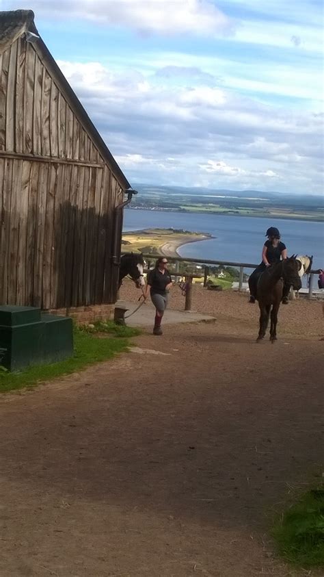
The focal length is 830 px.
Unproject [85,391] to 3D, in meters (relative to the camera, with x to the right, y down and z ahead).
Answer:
(-1.03, 1.39, 11.27)

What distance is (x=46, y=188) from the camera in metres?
15.4

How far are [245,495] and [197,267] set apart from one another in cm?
3109

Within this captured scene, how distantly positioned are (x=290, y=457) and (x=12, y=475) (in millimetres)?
2709

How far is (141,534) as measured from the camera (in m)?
6.03

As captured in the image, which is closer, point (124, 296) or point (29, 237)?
point (29, 237)

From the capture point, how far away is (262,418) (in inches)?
392

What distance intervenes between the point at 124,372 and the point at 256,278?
18.4 ft

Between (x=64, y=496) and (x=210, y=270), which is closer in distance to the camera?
(x=64, y=496)

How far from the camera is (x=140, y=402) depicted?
10.7 metres

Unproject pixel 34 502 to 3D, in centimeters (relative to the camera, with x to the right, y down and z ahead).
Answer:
(-102, 171, 668)

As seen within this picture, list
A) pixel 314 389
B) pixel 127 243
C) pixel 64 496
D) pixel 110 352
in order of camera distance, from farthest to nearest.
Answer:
1. pixel 127 243
2. pixel 110 352
3. pixel 314 389
4. pixel 64 496

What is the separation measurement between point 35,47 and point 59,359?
18.9 ft

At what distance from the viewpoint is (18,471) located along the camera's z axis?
753 centimetres

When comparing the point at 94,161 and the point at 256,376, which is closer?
the point at 256,376

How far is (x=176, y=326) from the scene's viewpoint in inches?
756

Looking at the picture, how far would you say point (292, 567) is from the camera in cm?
548

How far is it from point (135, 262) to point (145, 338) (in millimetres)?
2360

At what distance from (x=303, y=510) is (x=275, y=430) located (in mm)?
3125

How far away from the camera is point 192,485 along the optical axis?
7.28 meters

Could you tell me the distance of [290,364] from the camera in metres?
14.4

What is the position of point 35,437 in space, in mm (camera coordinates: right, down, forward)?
(-1337, 1571, 8773)

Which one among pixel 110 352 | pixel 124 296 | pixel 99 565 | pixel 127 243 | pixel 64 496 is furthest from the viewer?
pixel 127 243
